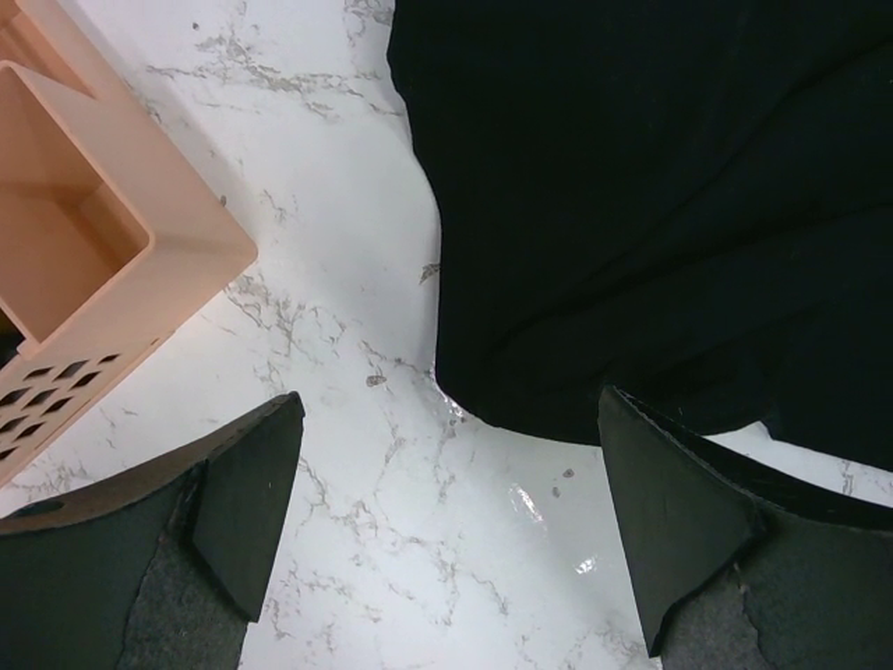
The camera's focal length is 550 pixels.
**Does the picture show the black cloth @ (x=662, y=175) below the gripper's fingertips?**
No.

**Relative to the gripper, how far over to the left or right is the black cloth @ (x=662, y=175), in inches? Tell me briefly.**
Estimate: 3.4 inches to the right.

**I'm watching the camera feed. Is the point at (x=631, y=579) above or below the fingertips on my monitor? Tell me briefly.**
In the shot, the point at (x=631, y=579) is below the fingertips.

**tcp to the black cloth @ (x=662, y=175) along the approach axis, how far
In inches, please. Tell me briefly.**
About 4.5 inches, forward only.

